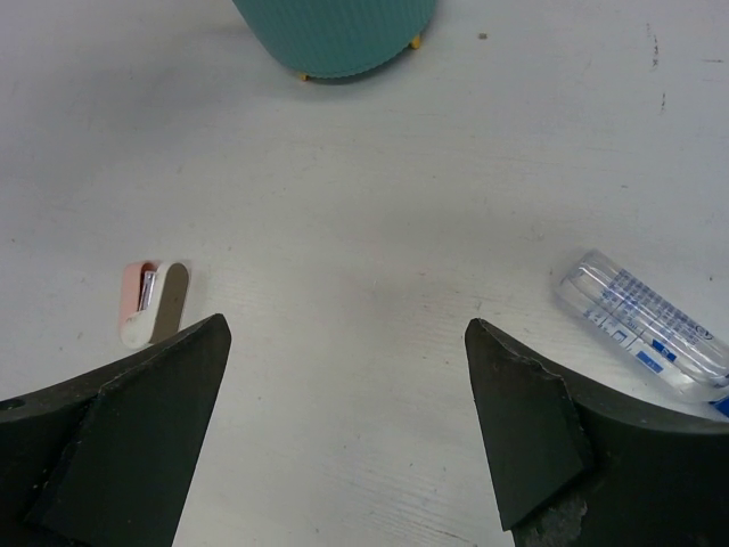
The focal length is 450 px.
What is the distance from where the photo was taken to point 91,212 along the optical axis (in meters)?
0.372

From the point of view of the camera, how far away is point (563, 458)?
0.263 ft

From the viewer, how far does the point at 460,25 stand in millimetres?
326

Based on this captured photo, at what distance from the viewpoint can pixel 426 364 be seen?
270 mm

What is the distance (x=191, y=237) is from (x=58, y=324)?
0.131 meters

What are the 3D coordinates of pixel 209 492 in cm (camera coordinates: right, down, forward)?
(-10.0, 13.6, 28.3)

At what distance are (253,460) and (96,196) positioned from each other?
26.1 cm

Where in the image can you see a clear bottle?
(638, 325)

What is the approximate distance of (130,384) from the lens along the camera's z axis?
9.0cm

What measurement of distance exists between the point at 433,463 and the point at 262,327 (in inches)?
5.50

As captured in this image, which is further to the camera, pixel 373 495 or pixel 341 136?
pixel 341 136

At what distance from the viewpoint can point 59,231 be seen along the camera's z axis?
37.6cm

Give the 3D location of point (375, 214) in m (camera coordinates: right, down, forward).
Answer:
(0.007, -0.044, 0.304)

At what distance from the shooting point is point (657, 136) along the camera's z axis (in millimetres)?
269

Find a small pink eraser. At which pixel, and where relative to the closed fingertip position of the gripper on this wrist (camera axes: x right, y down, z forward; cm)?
[149, 301], offset (-14.1, -0.2, 15.4)

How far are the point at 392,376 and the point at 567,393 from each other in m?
0.191

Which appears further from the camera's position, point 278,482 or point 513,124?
point 513,124

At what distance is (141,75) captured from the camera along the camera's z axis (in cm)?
40.0

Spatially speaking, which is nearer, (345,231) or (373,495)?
(373,495)
